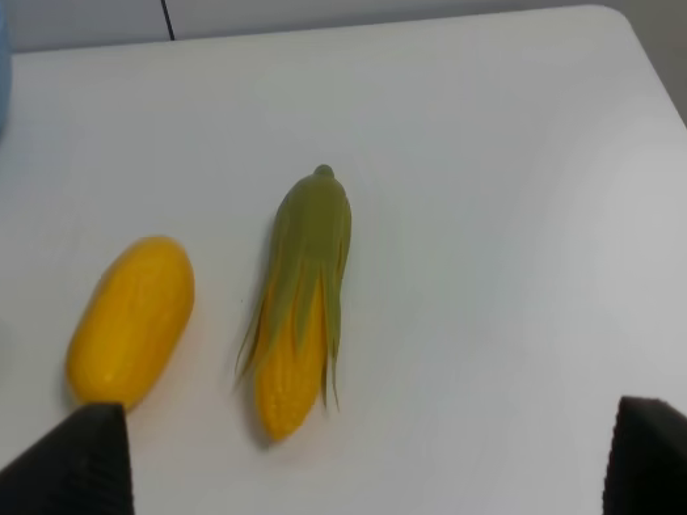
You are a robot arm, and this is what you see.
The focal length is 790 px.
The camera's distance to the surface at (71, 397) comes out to 45.3 cm.
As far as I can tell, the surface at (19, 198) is 56.4 cm from the camera.
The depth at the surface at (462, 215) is 53.1 cm.
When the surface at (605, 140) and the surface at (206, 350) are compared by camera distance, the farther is the surface at (605, 140).
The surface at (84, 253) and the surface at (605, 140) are 37.0 cm apart.
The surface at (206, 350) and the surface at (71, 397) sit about 7.9 cm from each other.
